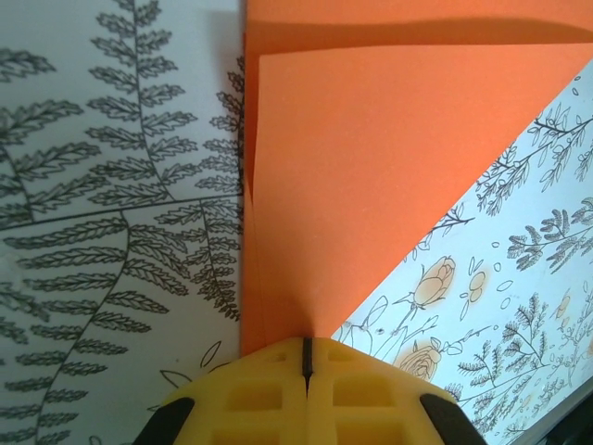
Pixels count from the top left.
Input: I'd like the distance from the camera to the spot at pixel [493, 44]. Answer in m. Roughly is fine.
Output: 0.09 m.
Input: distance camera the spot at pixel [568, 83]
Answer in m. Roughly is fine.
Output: 0.11 m.
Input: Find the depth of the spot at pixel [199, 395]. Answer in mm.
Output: 64 mm.
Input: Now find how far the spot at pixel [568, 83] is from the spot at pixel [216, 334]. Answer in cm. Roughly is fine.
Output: 13 cm.
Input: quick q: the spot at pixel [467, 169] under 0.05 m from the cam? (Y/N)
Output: N.
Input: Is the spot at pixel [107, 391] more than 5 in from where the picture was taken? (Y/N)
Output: N.
